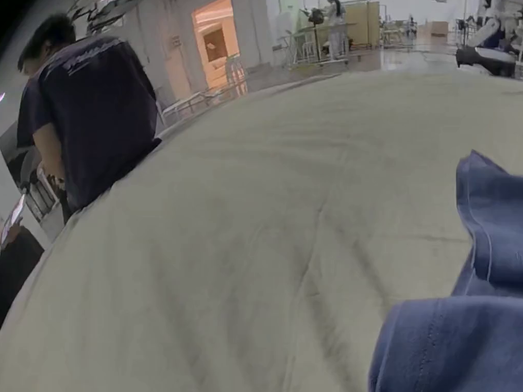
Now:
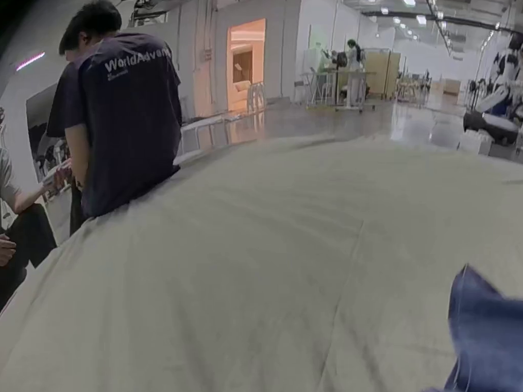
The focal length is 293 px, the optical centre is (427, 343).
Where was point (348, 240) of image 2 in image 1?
[334, 150]
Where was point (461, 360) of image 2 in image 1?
[478, 241]
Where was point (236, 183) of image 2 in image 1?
[216, 133]
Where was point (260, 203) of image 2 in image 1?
[240, 142]
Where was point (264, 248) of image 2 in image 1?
[243, 175]
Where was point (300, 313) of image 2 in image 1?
[280, 223]
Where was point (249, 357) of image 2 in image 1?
[221, 278]
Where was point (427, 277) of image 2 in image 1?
[427, 171]
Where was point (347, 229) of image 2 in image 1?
[333, 142]
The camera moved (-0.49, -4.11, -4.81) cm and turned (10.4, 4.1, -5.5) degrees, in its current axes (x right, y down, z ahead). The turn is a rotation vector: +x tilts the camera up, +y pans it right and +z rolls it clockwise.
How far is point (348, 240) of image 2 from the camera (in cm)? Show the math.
Match in image 1: (334, 150)
Lens distortion: too large to triangulate
Depth ≈ 34.0 cm
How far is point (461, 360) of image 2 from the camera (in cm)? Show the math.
Match in image 1: (478, 241)
Lens distortion: too large to triangulate
Depth ≈ 22.6 cm
